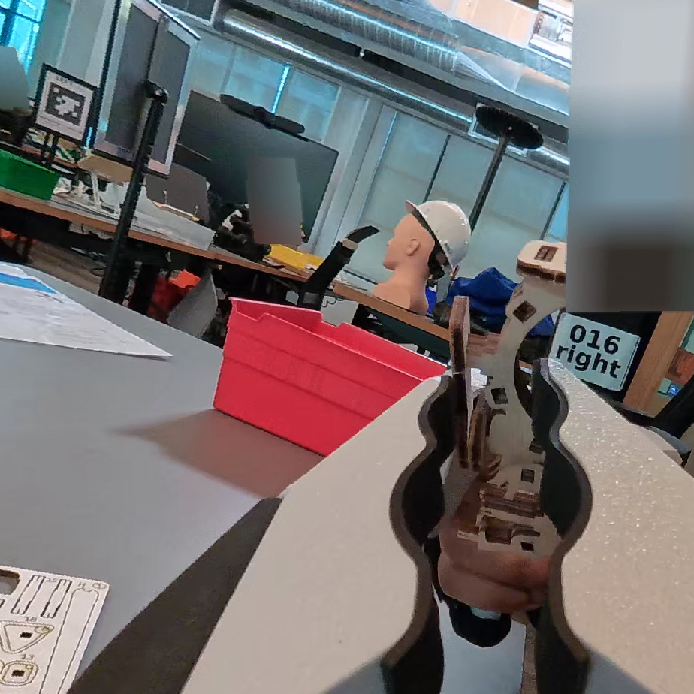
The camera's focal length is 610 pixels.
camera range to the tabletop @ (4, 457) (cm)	38.2
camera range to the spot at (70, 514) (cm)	33.9
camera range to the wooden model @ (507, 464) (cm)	14.1
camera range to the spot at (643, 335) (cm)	25.9
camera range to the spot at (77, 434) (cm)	44.4
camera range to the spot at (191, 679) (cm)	6.8
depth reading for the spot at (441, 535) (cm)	22.9
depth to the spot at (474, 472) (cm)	14.2
